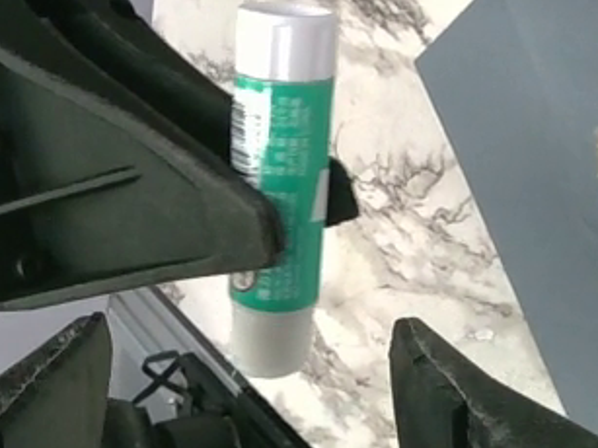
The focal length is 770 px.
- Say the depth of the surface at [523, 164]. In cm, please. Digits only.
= 36.3
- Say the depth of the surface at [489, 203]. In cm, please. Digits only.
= 38.3
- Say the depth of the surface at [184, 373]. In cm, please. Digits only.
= 68.5
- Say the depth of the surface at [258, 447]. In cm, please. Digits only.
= 58.4
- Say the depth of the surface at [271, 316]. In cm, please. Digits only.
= 15.5
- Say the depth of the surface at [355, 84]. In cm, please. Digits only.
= 46.6
